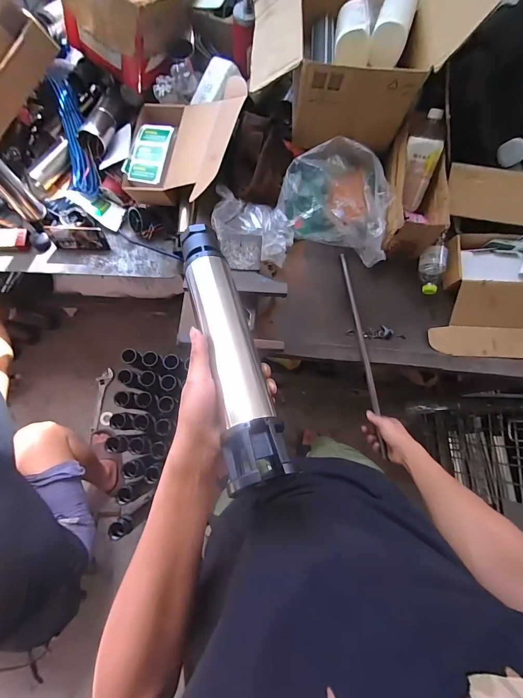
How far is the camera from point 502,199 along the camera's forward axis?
778 mm

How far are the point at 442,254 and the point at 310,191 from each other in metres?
0.37

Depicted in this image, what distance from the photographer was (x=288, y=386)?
5.009ft

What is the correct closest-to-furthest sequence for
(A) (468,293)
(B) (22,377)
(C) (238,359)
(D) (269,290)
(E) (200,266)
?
(C) (238,359) < (E) (200,266) < (D) (269,290) < (A) (468,293) < (B) (22,377)

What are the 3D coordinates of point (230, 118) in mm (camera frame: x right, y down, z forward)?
(-78, -573, 787)

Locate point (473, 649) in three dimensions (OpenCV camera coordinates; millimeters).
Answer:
(135, 191, 202)

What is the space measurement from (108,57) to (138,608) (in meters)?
1.24

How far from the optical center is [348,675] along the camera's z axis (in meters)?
0.19

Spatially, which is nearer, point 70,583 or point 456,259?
point 456,259

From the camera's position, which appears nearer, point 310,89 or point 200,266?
point 200,266

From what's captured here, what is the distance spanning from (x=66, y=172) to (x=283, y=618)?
1.20 meters

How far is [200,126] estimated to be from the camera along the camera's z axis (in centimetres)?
83.6

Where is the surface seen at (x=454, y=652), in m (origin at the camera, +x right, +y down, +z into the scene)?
(0.123, 0.194, 0.203)

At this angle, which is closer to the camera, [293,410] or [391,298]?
[391,298]

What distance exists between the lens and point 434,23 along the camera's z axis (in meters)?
0.66

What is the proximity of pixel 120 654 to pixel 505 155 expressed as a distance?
1.15 metres

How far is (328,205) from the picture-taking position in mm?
814

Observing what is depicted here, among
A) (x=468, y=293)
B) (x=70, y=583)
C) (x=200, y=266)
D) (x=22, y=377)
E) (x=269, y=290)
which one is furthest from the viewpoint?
(x=22, y=377)

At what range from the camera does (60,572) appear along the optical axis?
935mm

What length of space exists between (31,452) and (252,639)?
41.84 inches

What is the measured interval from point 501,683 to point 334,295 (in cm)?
73.7

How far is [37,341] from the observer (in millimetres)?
1548

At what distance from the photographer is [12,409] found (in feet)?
4.83
